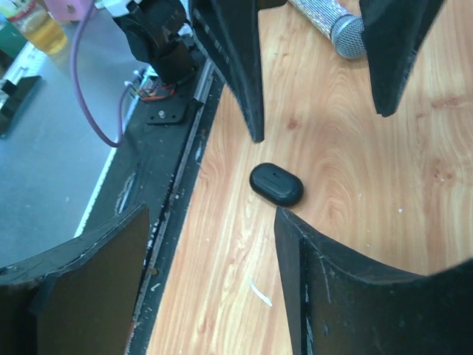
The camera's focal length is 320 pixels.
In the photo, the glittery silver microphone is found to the right of the gripper.
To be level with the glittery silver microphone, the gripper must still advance 320 millimeters.
